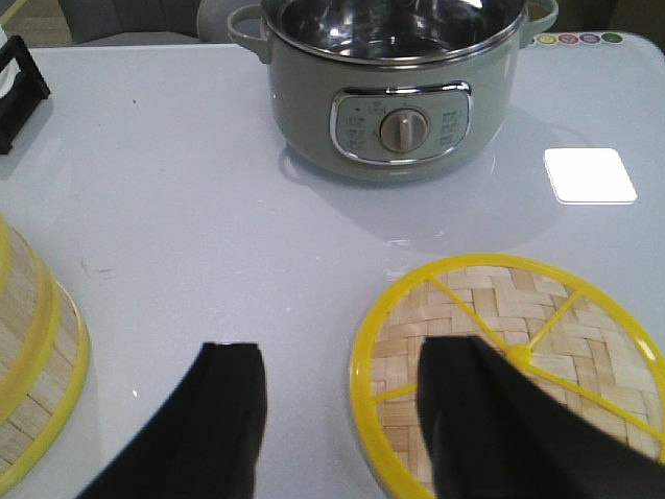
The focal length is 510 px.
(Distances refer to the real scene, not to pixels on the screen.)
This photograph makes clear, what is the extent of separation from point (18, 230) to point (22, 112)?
0.186 metres

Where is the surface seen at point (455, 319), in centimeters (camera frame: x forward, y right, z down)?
(37.2, 8.9, 5.1)

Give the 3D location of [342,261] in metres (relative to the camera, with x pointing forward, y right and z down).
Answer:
(0.455, 0.009, 0.011)

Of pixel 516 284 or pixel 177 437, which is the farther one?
pixel 516 284

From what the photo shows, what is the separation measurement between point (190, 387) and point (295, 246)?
0.381 meters

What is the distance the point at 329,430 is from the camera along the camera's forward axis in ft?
1.180

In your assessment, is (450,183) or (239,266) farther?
(450,183)

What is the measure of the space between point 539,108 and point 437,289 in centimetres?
31.1

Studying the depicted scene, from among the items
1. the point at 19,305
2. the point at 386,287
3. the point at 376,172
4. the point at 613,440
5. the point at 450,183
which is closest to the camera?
the point at 613,440

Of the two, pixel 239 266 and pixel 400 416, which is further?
pixel 239 266

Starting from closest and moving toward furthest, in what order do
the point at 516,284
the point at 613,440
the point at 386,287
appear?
the point at 613,440 < the point at 516,284 < the point at 386,287

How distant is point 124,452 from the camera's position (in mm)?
75

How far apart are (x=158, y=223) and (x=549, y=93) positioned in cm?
46.5

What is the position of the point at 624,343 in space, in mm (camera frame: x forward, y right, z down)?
(366, 204, 66)

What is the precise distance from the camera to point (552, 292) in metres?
0.393

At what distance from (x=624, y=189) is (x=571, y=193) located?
2.01 inches

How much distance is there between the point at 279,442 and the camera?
0.356m

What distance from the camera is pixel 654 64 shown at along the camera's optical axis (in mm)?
639

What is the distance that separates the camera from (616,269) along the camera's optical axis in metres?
0.440

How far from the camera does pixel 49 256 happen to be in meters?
0.472

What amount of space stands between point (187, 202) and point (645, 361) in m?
0.410

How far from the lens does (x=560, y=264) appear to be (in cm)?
44.6

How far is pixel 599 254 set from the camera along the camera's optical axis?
451 mm
